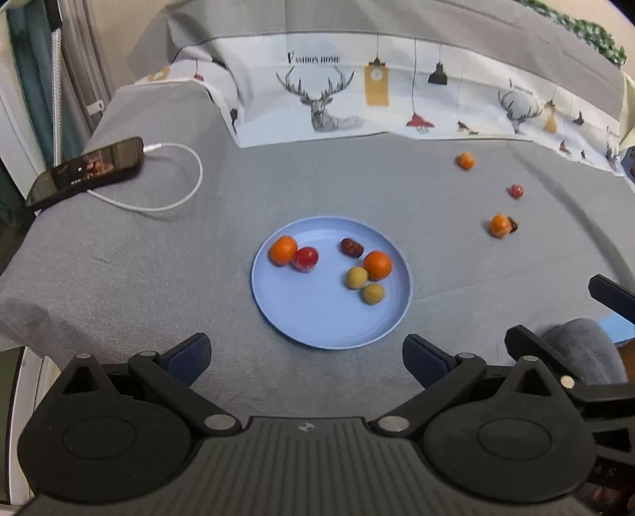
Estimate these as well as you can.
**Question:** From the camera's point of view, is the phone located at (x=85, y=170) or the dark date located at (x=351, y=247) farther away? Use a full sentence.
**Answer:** For the dark date located at (x=351, y=247) versus the phone located at (x=85, y=170), the deeper object is the dark date.

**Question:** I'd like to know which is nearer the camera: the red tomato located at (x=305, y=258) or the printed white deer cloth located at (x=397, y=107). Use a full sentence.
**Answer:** Between the red tomato located at (x=305, y=258) and the printed white deer cloth located at (x=397, y=107), the one closer to the camera is the red tomato.

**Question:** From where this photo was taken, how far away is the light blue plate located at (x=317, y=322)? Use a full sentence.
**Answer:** The light blue plate located at (x=317, y=322) is at a depth of 34 cm.

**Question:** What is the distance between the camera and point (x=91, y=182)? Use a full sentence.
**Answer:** In this image, the depth of point (x=91, y=182) is roughly 24 cm.

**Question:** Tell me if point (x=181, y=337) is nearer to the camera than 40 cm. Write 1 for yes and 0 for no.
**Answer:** 1

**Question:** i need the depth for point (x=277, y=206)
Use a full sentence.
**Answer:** Judging by eye, point (x=277, y=206) is 46 cm from the camera.

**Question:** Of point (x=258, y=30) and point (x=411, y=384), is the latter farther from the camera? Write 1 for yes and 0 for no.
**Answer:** 0

